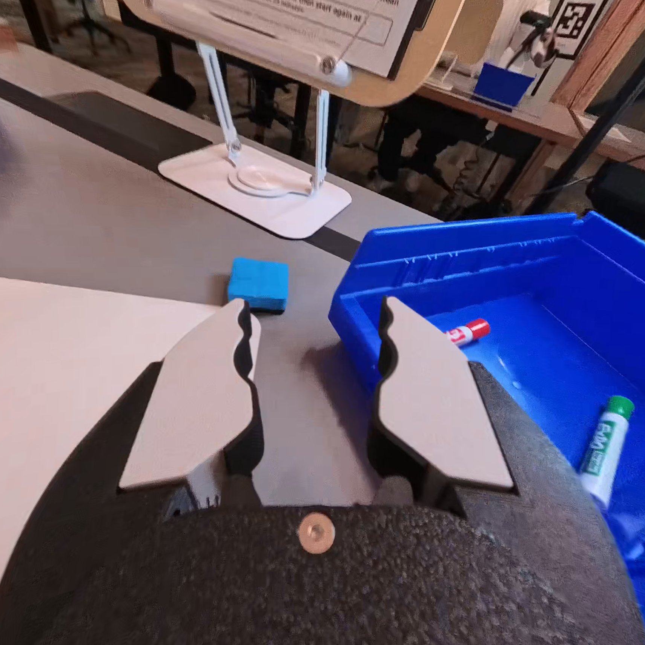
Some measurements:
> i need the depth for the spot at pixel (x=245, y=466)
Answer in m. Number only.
0.07
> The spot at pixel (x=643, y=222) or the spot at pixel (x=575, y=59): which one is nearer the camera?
spot at pixel (x=643, y=222)
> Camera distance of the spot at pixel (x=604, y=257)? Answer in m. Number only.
0.31
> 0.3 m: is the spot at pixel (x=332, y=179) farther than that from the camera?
yes
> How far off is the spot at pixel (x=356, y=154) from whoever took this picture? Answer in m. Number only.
2.62
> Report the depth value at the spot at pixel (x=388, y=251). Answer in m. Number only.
0.22
